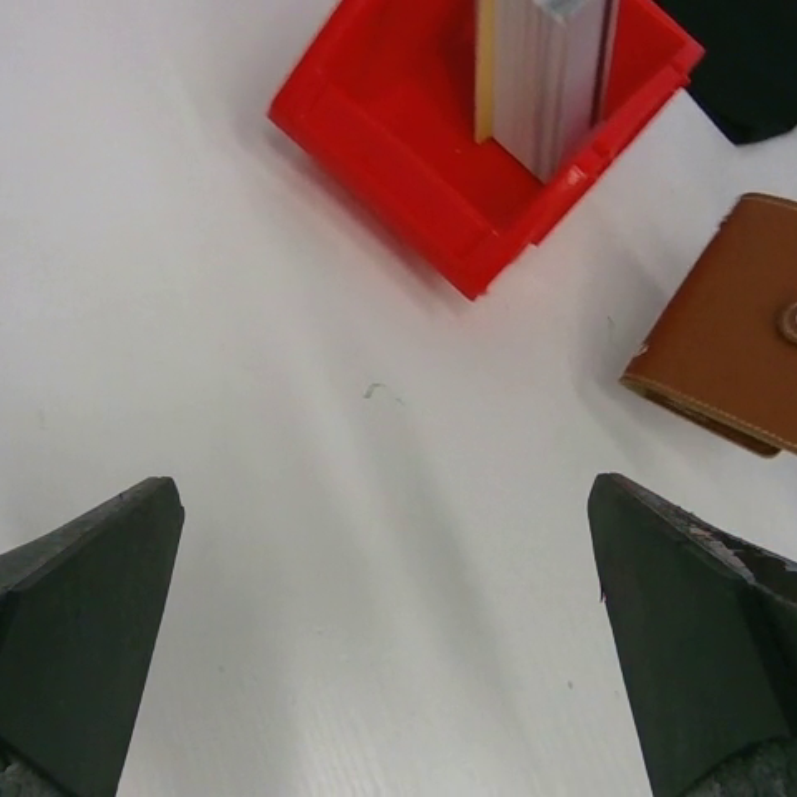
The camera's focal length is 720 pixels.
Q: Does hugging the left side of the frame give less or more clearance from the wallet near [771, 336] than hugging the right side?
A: more
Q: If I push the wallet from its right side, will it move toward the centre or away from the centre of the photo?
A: toward the centre
